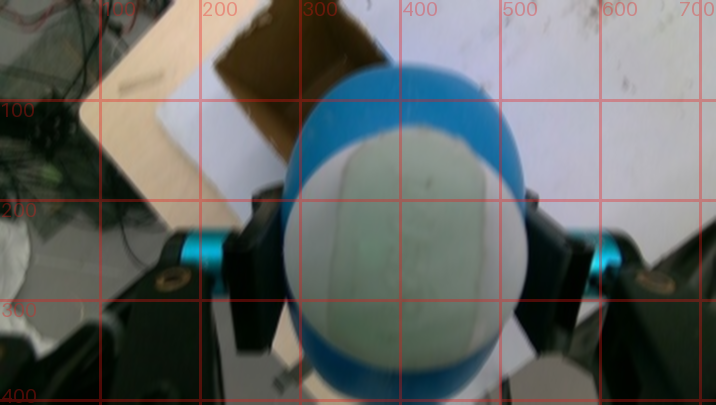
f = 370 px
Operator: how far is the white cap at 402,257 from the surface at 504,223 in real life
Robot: Straight line: 2.0 centimeters.
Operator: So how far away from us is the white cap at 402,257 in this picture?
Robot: Roughly 6.7 centimeters.
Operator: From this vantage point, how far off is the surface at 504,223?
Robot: Maybe 6.7 centimeters.
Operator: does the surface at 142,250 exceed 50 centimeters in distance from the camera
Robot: yes
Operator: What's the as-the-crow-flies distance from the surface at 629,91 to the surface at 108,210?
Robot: I get 139.3 centimeters.
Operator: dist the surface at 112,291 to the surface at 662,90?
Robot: Best guess: 150.8 centimeters.
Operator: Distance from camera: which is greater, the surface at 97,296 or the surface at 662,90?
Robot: Probably the surface at 97,296.
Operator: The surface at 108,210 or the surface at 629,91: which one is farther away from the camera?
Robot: It would be the surface at 108,210.
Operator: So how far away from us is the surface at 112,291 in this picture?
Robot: I'd estimate 124.7 centimeters.
